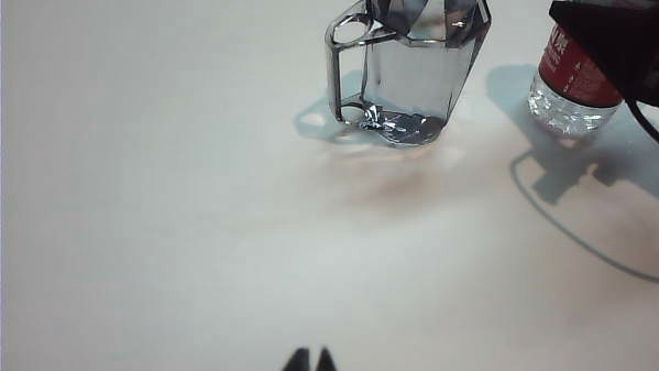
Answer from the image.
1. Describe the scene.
A mostly empty pale surface holds a clear, faceted container with a handle near the top edge. At the upper right is a clear item with a red label, partly hidden by a dark object with a cable. Two dark gripper tips show at the bottom edge.
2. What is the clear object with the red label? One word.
Bottle
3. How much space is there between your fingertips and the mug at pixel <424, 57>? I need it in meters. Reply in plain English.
Distance from the claw tips to the mug at pixel <424, 57> is estimated at 0.243 m.
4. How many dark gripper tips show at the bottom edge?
Two tips
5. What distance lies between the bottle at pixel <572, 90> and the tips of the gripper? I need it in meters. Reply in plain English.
Distance from the fingertips to the bottle at pixel <572, 90>: 0.328 m.
